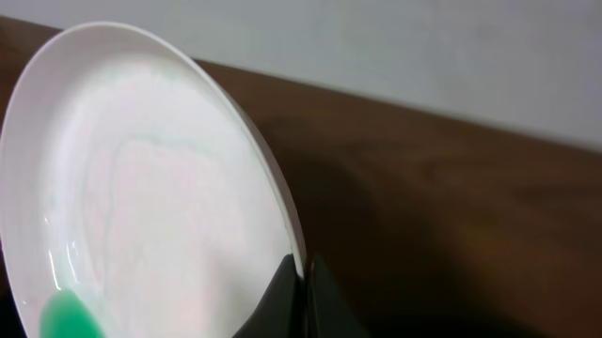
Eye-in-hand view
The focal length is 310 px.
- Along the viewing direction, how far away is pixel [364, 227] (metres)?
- Around 0.321 metres.
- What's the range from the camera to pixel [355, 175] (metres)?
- 0.364 metres or so.
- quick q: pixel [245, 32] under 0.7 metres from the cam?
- yep
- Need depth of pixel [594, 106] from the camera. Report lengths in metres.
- Maybe 0.338 metres.
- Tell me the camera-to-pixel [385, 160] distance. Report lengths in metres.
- Around 0.376 metres.
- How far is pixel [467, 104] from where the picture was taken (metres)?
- 0.384 metres, roughly.
